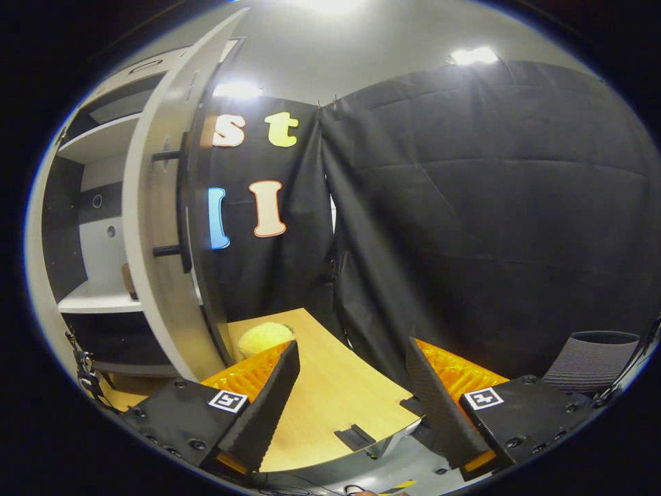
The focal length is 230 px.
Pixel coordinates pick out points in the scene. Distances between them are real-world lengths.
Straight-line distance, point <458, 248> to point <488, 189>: 9.7 in.
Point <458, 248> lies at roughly 24.9 in from the camera.
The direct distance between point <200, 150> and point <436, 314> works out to 35.5 in.
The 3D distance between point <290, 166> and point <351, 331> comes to 40.7 in.
